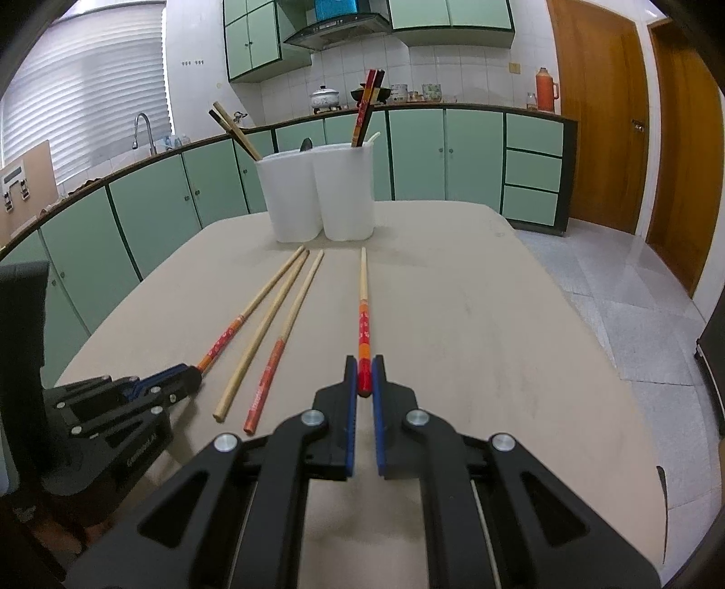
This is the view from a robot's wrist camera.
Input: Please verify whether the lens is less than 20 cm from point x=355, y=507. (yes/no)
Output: yes
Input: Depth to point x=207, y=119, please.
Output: The depth of point x=207, y=119 is 171.1 cm.
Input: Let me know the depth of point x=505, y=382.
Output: The camera's distance to point x=505, y=382 comes out to 15.9 cm.
